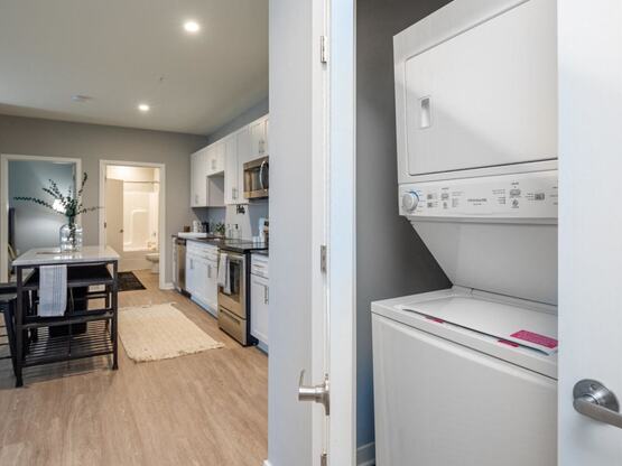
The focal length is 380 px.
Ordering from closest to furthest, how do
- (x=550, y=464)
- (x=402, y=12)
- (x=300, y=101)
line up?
(x=550, y=464) < (x=300, y=101) < (x=402, y=12)

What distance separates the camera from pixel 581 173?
0.63m

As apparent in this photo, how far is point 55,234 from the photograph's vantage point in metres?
7.46

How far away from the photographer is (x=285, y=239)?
156 centimetres

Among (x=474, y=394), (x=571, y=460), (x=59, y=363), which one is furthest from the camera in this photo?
(x=59, y=363)

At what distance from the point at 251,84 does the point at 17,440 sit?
3.64 meters

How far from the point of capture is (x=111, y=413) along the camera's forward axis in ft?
7.46

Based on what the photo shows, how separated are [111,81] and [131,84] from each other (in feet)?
0.65

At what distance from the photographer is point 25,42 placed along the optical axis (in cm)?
300

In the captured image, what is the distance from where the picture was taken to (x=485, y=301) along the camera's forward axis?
4.26 feet

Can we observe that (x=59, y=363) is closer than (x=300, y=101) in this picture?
No

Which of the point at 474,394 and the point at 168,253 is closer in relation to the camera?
the point at 474,394

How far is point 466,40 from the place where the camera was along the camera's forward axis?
110 centimetres

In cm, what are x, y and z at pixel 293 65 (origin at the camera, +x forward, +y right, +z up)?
(146, -7, 65)

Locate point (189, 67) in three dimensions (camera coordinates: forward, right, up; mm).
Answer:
(3609, -1183, 1607)

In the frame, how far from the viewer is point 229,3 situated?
8.42 feet

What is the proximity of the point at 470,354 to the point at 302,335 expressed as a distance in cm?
65

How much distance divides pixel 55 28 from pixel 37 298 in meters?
2.31

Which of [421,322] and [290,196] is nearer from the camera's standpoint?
[421,322]

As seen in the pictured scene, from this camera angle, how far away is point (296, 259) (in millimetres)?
1467

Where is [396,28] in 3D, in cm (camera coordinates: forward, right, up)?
(181, 40, 97)

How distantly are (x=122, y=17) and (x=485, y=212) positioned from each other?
2.86 metres

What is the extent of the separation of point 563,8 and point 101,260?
3073 mm
